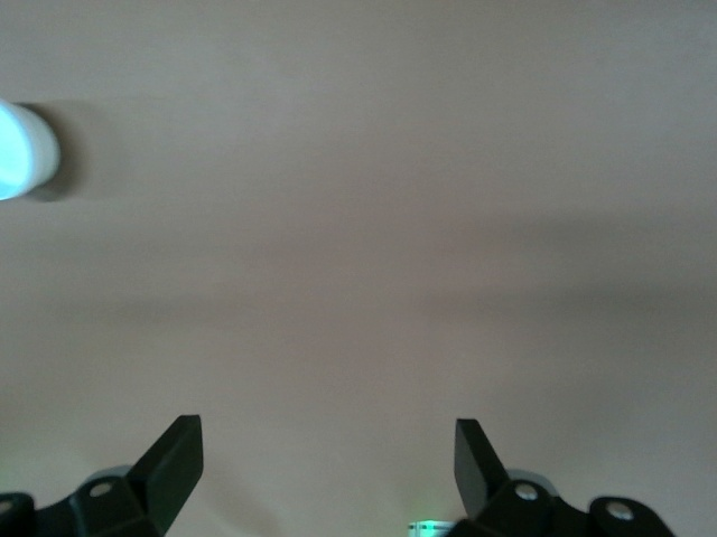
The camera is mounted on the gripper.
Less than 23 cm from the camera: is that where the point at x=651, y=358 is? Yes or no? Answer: No
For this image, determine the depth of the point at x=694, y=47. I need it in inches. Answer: About 17.8 in
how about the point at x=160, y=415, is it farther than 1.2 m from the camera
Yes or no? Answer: No
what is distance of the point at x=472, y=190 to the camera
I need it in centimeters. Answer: About 51.3 cm
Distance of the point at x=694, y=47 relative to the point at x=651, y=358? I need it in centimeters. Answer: About 36.5 cm
